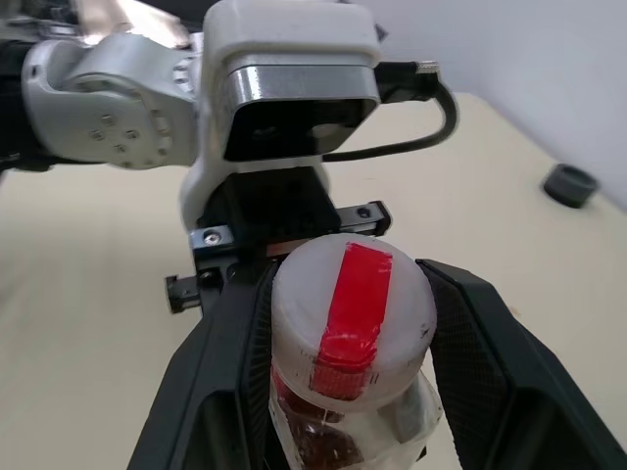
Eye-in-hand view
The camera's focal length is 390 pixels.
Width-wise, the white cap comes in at 0.036 m.
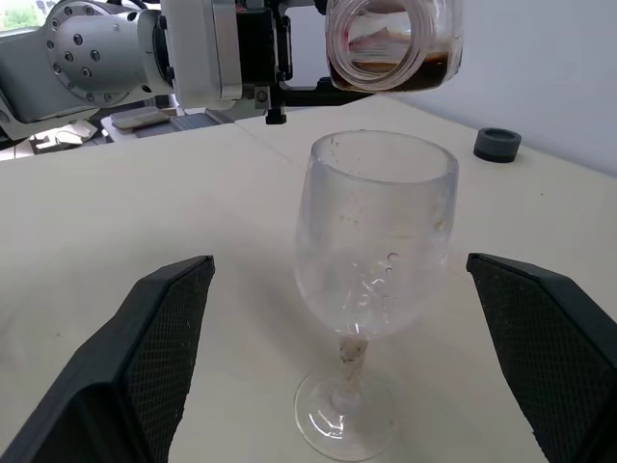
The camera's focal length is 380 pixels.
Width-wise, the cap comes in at 0.058 m.
